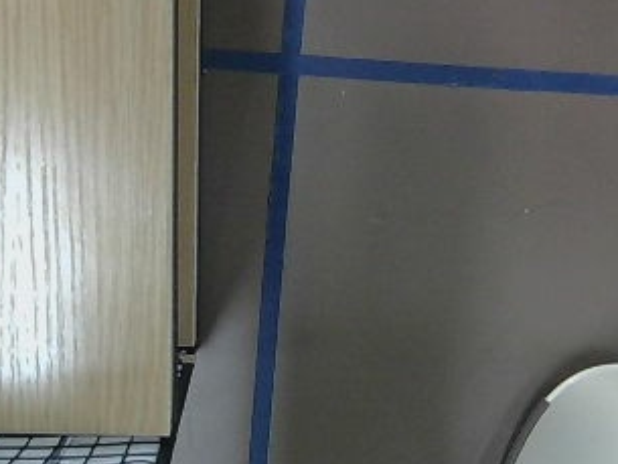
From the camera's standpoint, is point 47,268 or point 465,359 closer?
point 47,268

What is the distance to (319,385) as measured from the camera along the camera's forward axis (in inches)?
19.18

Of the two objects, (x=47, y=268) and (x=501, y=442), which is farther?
(x=501, y=442)

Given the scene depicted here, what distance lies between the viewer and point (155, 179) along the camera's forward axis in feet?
1.306

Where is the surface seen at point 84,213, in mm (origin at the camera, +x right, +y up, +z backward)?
(-95, 8, -393)

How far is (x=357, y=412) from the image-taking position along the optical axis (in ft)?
1.606

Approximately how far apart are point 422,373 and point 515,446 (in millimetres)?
64

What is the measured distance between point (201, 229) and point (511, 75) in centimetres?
17.4

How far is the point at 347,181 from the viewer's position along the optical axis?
483mm

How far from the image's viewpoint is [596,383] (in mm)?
481

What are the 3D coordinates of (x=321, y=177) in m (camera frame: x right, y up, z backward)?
(0.006, 0.028, -0.481)

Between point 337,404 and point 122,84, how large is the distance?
202mm

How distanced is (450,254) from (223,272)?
0.117m

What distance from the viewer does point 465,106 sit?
486mm

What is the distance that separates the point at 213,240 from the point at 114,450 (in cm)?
12.4

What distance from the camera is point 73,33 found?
0.388 m

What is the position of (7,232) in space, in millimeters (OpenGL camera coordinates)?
(-127, 0, -387)

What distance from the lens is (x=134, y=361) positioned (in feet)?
1.321

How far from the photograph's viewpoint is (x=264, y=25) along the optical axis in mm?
474

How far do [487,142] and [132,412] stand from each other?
22.4cm

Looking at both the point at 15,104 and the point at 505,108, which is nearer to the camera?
the point at 15,104
